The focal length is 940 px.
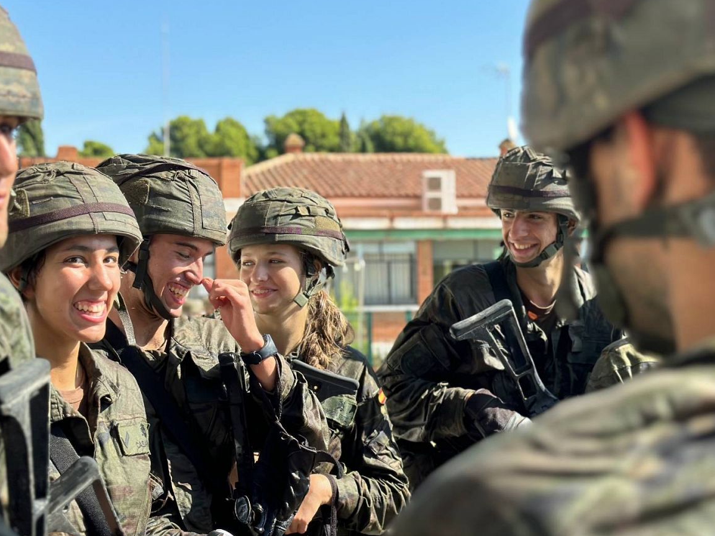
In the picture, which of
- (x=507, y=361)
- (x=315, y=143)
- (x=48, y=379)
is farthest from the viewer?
(x=315, y=143)

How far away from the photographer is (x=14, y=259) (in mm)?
3736

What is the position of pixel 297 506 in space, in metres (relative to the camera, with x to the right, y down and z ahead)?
(-0.28, 1.11, 4.35)

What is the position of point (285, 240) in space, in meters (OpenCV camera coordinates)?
(-0.40, -0.15, 5.18)

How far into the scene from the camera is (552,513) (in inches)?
52.0

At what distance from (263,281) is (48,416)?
2.80 meters

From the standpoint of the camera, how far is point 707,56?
1.46 m

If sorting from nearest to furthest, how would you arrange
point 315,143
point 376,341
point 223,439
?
point 223,439 → point 376,341 → point 315,143

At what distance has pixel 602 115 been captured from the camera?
5.23ft

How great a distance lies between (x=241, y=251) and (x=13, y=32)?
3.01 meters

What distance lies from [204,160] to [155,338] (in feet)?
74.8

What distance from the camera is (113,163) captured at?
210 inches

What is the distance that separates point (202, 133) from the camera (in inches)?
2394

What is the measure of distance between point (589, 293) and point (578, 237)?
4069mm

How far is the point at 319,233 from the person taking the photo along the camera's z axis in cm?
533

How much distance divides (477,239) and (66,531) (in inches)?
1023

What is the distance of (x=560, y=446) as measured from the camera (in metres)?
1.40

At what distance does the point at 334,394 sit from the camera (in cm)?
470

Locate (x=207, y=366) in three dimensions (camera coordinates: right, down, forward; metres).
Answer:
(-0.72, 0.48, 4.49)

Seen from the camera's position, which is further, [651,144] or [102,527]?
[102,527]

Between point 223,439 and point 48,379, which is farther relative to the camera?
point 223,439

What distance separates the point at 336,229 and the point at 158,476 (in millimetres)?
1903

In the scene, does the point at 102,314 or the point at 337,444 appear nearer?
the point at 102,314
